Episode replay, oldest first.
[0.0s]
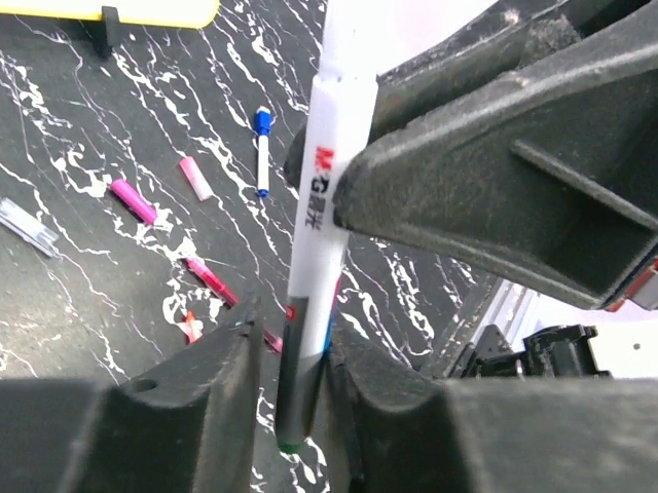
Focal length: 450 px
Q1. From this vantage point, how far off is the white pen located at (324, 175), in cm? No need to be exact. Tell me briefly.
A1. Looks like 7cm.

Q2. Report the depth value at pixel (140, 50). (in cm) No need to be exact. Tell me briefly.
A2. Maybe 41cm.

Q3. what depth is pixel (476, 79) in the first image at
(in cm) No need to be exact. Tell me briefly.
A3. Pixel (476, 79) in the first image sits about 9cm away.

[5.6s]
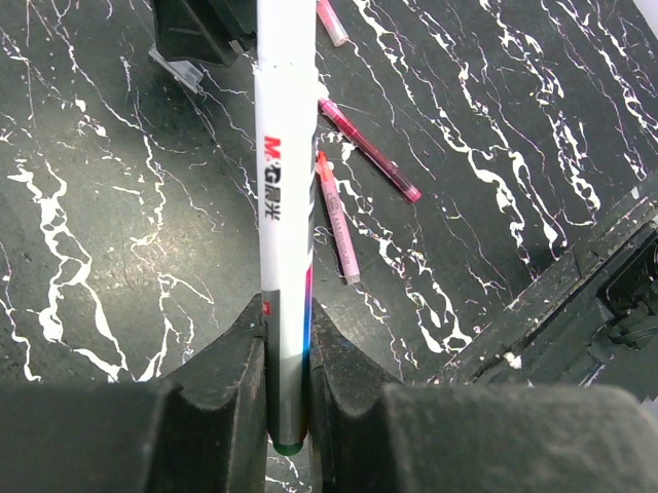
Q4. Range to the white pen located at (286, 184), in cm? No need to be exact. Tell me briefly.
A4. Around 7cm.

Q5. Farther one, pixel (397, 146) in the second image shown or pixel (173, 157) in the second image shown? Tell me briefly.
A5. Pixel (397, 146) in the second image shown.

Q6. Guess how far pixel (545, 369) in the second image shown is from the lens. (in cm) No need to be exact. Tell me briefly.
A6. Pixel (545, 369) in the second image shown sits about 41cm away.

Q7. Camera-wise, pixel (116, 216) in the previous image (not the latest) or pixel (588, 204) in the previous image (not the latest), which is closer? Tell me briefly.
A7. Pixel (588, 204) in the previous image (not the latest) is nearer the lens.

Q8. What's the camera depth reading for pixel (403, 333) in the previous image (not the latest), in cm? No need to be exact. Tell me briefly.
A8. I'd estimate 51cm.

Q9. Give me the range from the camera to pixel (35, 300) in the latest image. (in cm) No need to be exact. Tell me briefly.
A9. The depth is 25cm.

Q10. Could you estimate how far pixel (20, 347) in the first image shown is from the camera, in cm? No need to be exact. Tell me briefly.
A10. About 25cm from the camera.

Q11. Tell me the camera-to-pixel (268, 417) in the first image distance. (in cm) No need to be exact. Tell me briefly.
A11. Approximately 35cm.

